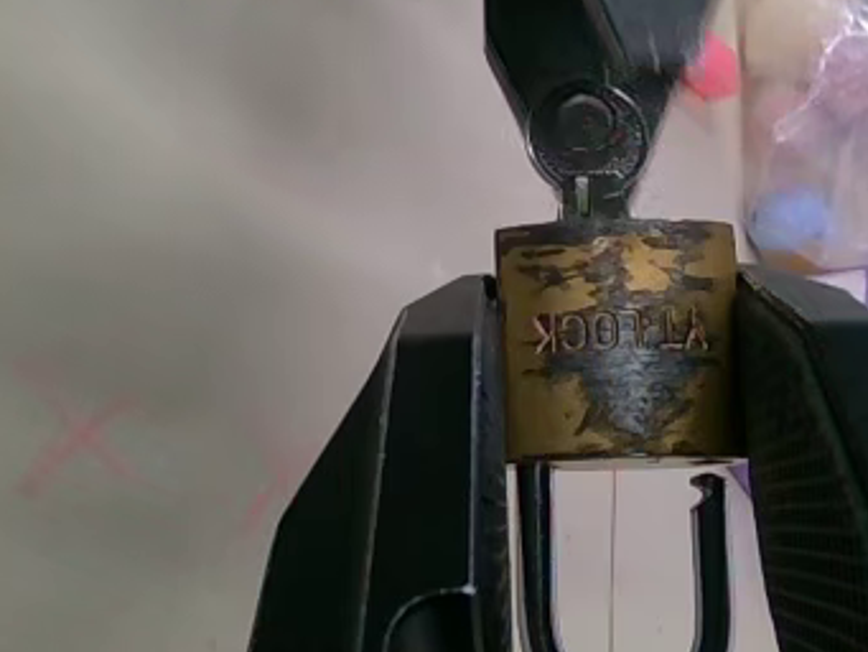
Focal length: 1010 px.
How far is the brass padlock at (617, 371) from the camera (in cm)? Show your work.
True size ≈ 2.2 cm
Edge pixels: (614, 219), (620, 456)
Size in pixels = √((620 − 614)² + (456 − 219)²) = 237 px
Distance from the camera = focal length × true size ÷ size in pixels = 1010 × 2.2 ÷ 237 = 9.4 cm
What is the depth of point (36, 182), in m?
0.185
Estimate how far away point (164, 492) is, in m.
0.193
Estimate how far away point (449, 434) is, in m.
0.070
